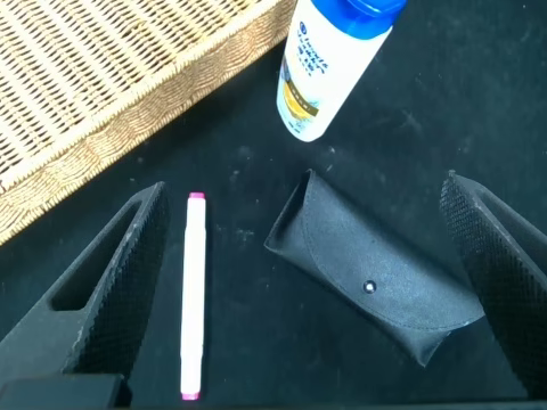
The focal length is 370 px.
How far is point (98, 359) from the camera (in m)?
0.073
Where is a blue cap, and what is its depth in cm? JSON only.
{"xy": [362, 17], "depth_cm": 17.0}
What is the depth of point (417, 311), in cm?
27.1
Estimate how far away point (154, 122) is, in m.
0.293
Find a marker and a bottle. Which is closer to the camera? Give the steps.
Marker: at (195, 235), depth ~ 28.7 cm
Bottle: at (340, 27), depth ~ 18.0 cm
Comparison: 18.0 < 28.7
Closer: bottle
